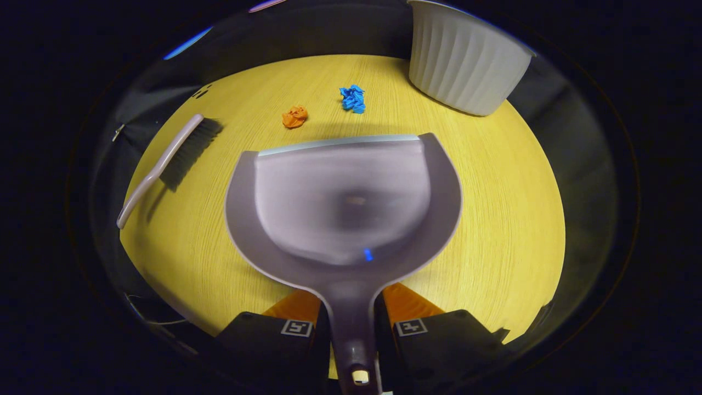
Question: What depth would a depth sensor at the camera report for the tabletop near (494, 220) in metres?
Answer: 0.157

Question: Which of the spot at pixel (271, 320) or the spot at pixel (411, 184) is the shorter distance from the camera?
Answer: spot at pixel (271, 320)

Question: Tell me: the dustpan near (343, 203) or the spot at pixel (373, 120), which is nearer the camera?
Answer: dustpan near (343, 203)

Question: Need depth of the spot at pixel (321, 272) from the camera. Give it in metres.
Answer: 0.134

Question: Measure the dustpan near (343, 203) to the tabletop near (494, 220), straight line. Give it in metres.
Answer: 0.181

Question: What is the depth value of the spot at pixel (388, 175) in metres?
Answer: 0.173

Question: Is the spot at pixel (310, 241) less than 0.09 meters from the camera? Write 1 for yes and 0 for no.
Answer: 0

Question: What distance separates the spot at pixel (224, 289) from the camera in metres?
Answer: 0.133

